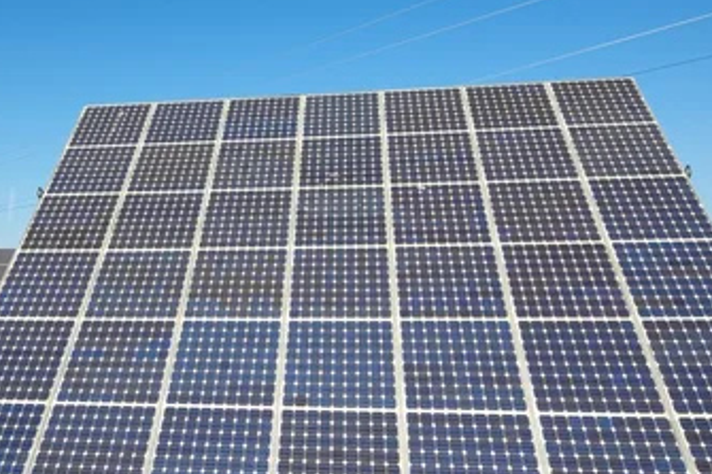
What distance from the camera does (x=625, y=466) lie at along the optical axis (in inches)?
358

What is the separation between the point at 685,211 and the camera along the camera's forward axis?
40.4 ft

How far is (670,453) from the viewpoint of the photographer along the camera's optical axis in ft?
30.4

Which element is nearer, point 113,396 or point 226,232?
point 113,396

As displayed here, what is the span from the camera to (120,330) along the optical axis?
34.7 ft

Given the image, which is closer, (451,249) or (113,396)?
(113,396)

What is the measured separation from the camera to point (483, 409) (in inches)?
377

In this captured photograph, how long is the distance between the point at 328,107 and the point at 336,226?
13.2 ft

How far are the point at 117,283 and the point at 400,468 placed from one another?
565 cm

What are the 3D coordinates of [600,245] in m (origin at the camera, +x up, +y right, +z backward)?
(-0.10, 3.98, -11.70)

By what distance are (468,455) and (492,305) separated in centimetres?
255

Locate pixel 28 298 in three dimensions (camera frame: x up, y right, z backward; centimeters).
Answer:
(-110, -574, -1113)

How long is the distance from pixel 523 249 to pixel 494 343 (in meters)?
2.03

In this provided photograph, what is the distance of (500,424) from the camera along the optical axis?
9.43 m

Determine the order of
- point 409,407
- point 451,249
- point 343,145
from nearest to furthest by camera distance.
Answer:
point 409,407 < point 451,249 < point 343,145

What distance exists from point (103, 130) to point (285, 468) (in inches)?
362

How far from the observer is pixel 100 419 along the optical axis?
949 centimetres

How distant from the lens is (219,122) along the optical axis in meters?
14.7

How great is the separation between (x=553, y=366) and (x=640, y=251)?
9.45 ft

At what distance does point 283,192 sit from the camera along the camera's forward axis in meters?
12.9

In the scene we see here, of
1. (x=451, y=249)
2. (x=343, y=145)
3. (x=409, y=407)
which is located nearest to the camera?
(x=409, y=407)

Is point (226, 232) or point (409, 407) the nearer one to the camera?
point (409, 407)

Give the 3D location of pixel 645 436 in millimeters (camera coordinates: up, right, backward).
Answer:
(-2524, 3645, -9388)
